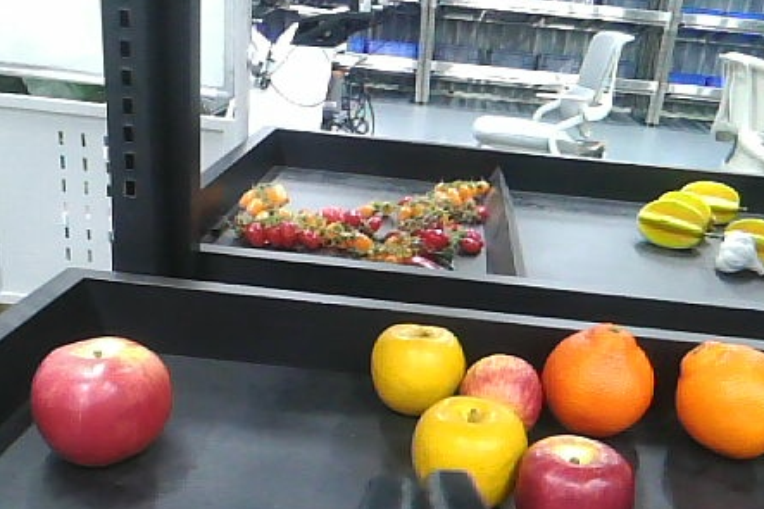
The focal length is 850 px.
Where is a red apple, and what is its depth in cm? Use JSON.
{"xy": [575, 497], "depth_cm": 55.3}
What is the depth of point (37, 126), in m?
1.47
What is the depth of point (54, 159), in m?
1.49
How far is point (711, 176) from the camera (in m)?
1.52
